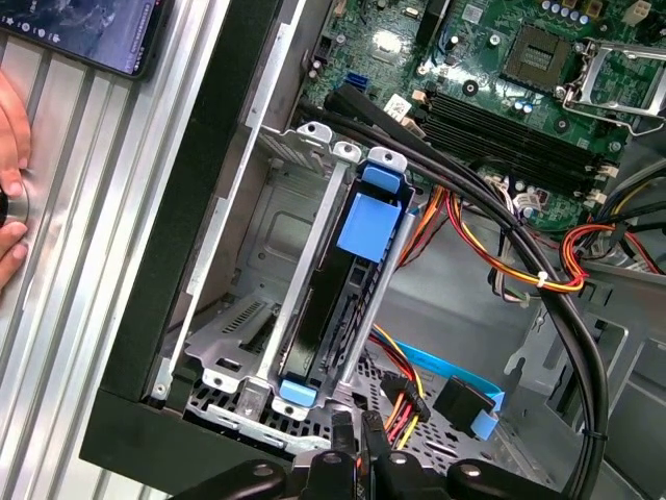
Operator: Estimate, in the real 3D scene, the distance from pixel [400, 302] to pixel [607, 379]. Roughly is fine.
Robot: It comes to 16 centimeters.
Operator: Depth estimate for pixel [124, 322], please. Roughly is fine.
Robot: The depth is 17 centimeters.
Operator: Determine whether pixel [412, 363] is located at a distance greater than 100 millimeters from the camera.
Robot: Yep.
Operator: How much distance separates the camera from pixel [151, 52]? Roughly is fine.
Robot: I'd estimate 32 centimeters.
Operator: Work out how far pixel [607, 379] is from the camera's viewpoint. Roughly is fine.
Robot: 22 centimeters from the camera.
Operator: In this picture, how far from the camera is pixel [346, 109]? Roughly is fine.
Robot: Its depth is about 27 centimeters.
